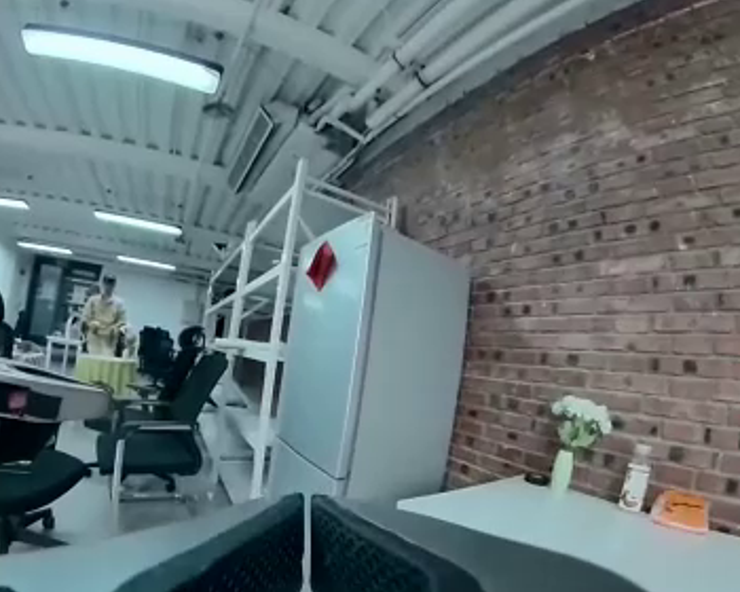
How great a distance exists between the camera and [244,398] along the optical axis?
2114mm

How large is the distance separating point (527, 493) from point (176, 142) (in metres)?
3.566

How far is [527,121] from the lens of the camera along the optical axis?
131.5 cm

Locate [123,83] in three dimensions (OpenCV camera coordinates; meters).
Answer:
(-1.797, -1.754, 1.841)

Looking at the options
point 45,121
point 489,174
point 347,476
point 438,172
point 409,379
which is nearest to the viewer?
point 347,476

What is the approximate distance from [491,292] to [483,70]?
1170 millimetres

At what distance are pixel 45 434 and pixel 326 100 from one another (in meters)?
2.552

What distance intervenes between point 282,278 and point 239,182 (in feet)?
6.015

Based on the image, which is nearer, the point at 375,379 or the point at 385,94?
the point at 375,379

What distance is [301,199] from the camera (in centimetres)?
151.3

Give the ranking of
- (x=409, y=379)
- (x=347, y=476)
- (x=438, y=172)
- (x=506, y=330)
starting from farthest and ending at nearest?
(x=438, y=172)
(x=506, y=330)
(x=409, y=379)
(x=347, y=476)

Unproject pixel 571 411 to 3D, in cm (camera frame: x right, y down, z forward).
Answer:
(59.8, 31.2, 84.0)

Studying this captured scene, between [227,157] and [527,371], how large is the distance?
122.97 inches

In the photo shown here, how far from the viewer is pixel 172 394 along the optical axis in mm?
1568

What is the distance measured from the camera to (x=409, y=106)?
5.681 feet

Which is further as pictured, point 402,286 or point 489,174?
point 489,174

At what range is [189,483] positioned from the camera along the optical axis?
5.770 ft

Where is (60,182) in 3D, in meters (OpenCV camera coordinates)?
(-3.913, -1.677, 2.948)

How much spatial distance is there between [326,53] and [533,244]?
5.007 ft

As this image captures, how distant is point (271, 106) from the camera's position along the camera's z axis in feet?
6.748

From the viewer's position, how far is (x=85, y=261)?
12.355ft

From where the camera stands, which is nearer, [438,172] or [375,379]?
[375,379]

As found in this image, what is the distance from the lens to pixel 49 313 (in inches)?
133.13
